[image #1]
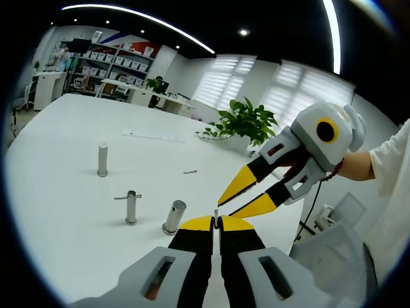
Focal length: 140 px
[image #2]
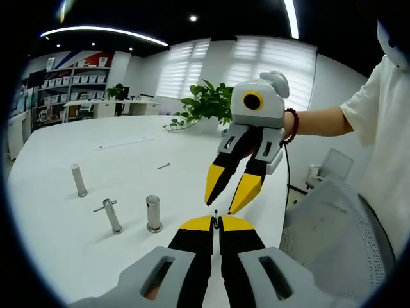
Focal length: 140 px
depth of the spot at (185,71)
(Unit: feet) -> It's 10.0 ft away.
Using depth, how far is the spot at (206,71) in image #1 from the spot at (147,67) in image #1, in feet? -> Somewhere around 7.2 ft.
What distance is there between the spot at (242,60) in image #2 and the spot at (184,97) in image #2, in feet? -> Approximately 5.7 ft.
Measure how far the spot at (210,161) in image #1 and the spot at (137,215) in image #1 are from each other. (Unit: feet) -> Just about 1.2 ft.
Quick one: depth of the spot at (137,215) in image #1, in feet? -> Somewhere near 0.6 ft.
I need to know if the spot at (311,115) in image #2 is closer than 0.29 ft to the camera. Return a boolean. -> False
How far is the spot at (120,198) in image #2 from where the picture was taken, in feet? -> I'd say 0.7 ft.
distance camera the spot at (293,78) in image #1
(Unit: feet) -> Its depth is about 6.9 ft.
